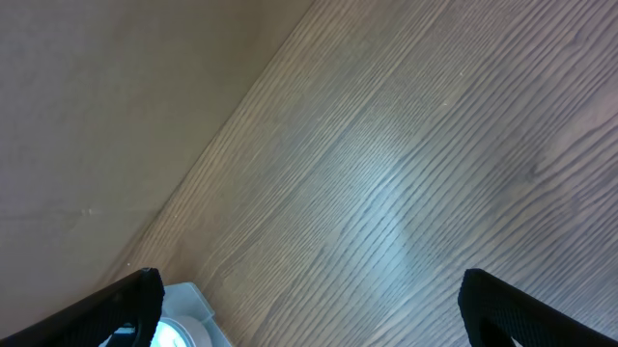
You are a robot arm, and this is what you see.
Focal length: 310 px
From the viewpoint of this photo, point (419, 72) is 41 cm away.
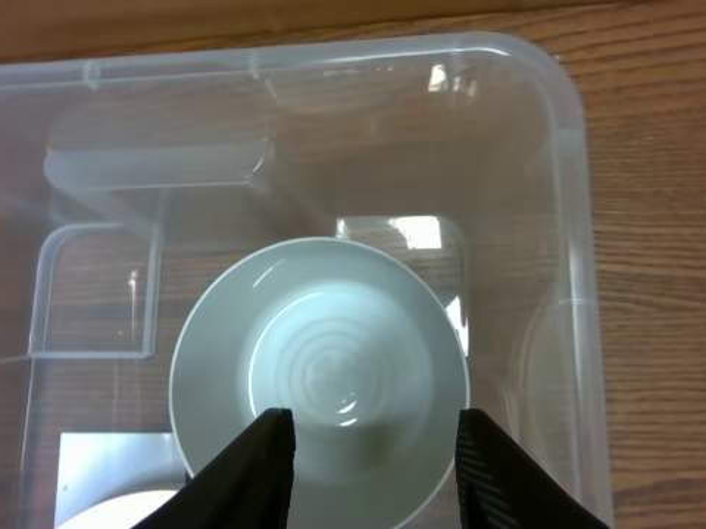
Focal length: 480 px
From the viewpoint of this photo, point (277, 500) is 9 cm away.
